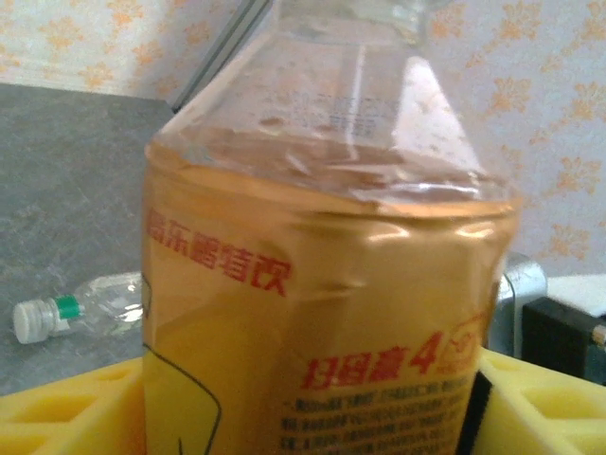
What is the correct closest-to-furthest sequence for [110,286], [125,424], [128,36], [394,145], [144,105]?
[394,145] < [125,424] < [110,286] < [128,36] < [144,105]

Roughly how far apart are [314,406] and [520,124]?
58.9 cm

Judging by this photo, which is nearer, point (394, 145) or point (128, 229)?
point (394, 145)

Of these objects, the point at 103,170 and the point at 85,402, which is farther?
the point at 103,170

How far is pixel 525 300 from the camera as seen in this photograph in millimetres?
97

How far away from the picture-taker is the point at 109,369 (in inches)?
3.26

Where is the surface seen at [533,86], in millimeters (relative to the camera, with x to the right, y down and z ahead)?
(321, -193, 504)

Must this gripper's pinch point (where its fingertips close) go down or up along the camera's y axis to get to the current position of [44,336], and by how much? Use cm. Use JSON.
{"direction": "down", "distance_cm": 7.0}

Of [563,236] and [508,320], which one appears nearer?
[508,320]

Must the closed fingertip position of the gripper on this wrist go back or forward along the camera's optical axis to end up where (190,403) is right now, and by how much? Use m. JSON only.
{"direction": "back", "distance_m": 0.039}

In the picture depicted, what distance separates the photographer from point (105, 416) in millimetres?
70

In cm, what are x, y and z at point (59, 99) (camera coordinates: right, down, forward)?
(-37.3, -20.2, 57.6)

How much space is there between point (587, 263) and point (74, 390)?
641mm

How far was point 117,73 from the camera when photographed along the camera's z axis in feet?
2.088

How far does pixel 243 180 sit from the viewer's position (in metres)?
0.046

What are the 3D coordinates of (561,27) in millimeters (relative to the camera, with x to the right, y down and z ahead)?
(340, -260, 477)

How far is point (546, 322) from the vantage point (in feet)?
0.311

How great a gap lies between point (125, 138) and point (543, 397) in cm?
67.9

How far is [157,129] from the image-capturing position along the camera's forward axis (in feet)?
2.293

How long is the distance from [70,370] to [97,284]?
9.0 cm

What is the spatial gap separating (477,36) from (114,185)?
0.570 meters

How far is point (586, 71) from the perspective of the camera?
0.475m

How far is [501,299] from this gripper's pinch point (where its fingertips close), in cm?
5.5

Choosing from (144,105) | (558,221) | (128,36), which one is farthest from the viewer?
(144,105)

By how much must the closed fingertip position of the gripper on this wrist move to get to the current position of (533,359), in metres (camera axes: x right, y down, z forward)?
(0.062, 0.001, 0.006)

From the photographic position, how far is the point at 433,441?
5.7cm

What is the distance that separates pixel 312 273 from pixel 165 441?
41 mm
